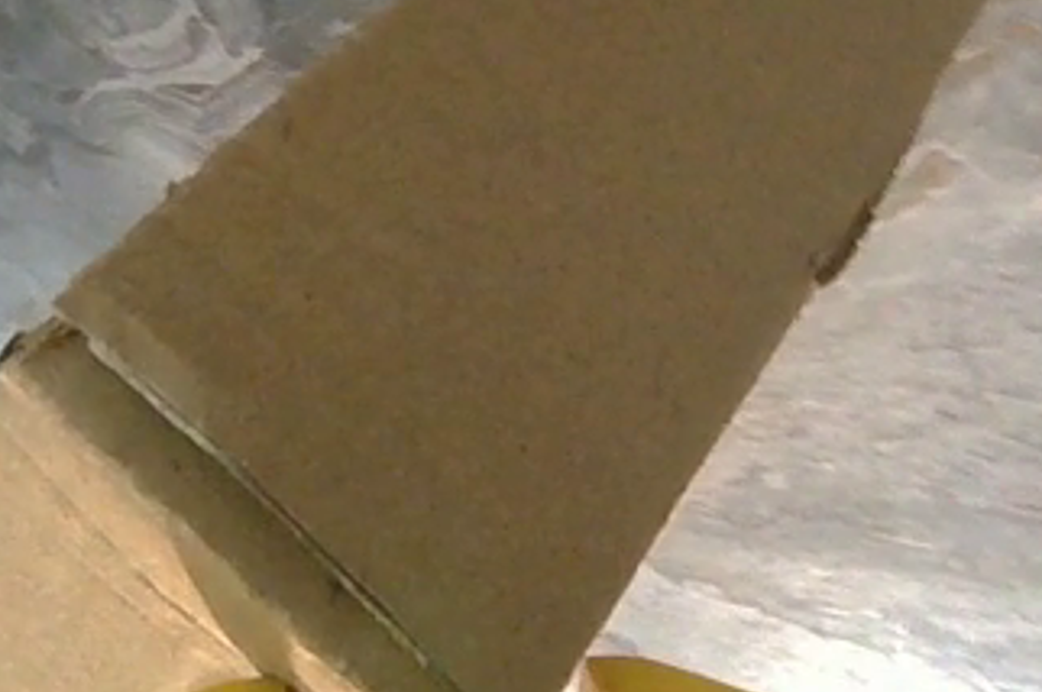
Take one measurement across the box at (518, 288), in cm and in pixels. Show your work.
Real span ≈ 4.2 cm
Edges: (254, 124), (727, 417)
Apparent span = √((727 - 254)² + (417 - 124)²) = 556 px
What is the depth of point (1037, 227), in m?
0.191
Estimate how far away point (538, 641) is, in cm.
8.2
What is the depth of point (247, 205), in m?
0.085
